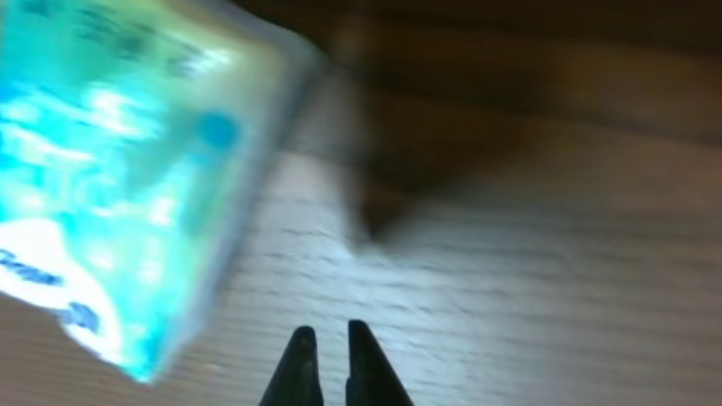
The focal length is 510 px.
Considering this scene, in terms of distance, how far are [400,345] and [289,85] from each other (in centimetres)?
6.6

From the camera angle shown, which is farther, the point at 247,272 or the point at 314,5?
the point at 247,272

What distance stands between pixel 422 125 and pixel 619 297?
0.179ft

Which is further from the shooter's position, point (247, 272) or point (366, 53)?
point (247, 272)

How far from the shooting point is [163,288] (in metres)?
0.09

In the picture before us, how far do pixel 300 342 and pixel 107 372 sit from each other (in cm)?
9.3

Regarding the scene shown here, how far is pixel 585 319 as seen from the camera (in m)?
0.11

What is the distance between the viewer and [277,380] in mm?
73

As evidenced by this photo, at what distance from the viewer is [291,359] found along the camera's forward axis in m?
0.08

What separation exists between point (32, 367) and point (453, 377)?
12.7 cm

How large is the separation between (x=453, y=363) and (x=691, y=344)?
0.05 metres

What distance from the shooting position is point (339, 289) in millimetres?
120

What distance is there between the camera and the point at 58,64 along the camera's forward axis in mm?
75

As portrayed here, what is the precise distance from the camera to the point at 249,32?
2.95 inches

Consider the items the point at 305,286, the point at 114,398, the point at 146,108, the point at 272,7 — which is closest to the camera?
the point at 146,108

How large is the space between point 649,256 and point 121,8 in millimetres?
106

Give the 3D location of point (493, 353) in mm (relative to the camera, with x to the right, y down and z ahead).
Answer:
(30, 34, 120)

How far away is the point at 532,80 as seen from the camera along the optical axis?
0.10 metres

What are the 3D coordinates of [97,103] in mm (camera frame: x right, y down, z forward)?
(-42, -16, 76)

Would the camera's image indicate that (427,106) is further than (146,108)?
Yes

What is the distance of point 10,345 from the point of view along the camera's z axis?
0.15 meters

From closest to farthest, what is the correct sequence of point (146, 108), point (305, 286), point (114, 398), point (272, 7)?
1. point (146, 108)
2. point (272, 7)
3. point (305, 286)
4. point (114, 398)

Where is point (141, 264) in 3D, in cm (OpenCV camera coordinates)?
(-3.9, 1.1, 8.8)
